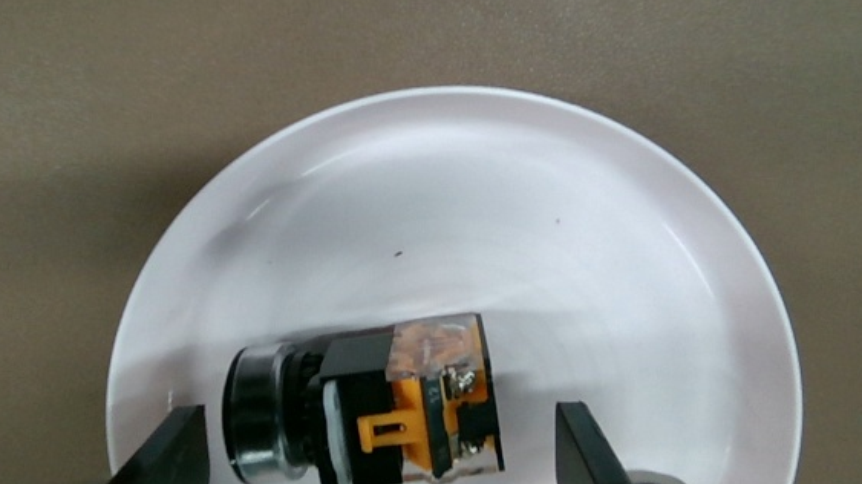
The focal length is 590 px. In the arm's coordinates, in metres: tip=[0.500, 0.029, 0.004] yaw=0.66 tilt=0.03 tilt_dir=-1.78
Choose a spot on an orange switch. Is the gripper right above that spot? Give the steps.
Orange switch: at (371, 423)
Going straight down, the gripper lands at: (380, 414)
Error right in the image ≈ -0.001 m
Error up in the image ≈ 0.011 m
Image right, in the arm's axes = (cos(yaw), sin(yaw)) = (cos(0.66), sin(0.66)) = (0.790, 0.613)
Image up, in the arm's axes = (-sin(yaw), cos(yaw)) = (-0.613, 0.790)
Move = error right × image right + error up × image up = -0.001 × (0.790, 0.613) + 0.011 × (-0.613, 0.790) = (-0.008, 0.008) m
Goal = tip + move = (0.500, 0.029) + (-0.008, 0.008) = (0.492, 0.037) m
Length of the move = √((-0.008)² + 0.008²) = 0.011 m
Lined up (within 0.02 m)? 0.011 < 0.02, so yes
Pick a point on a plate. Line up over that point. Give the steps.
Plate: at (463, 181)
Going straight down, the gripper lands at: (380, 414)
Error right in the image ≈ 0.023 m
Error up in the image ≈ 0.064 m
Image right, in the arm's axes = (cos(yaw), sin(yaw)) = (cos(0.66), sin(0.66)) = (0.790, 0.613)
Image up, in the arm's axes = (-sin(yaw), cos(yaw)) = (-0.613, 0.790)
Move = error right × image right + error up × image up = 0.023 × (0.790, 0.613) + 0.064 × (-0.613, 0.790) = (-0.021, 0.065) m
Goal = tip + move = (0.500, 0.029) + (-0.021, 0.065) = (0.479, 0.094) m
Length of the move = √((-0.021)² + 0.065²) = 0.068 m
Lined up before the move (within 0.02 m)? 0.068 ≥ 0.02, so no
